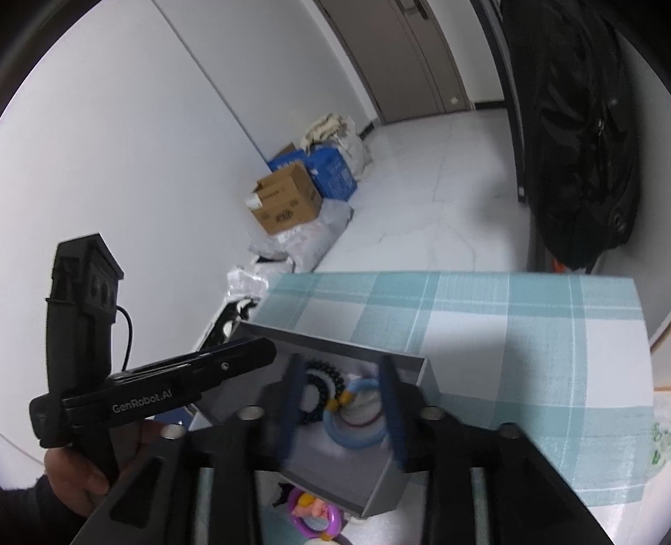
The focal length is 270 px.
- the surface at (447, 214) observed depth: 96.1 cm.
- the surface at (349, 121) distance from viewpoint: 136.1 cm.
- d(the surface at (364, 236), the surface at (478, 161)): 73.4 cm.
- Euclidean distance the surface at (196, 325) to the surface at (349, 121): 132.8 cm.
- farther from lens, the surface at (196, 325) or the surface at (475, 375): The surface at (196, 325).
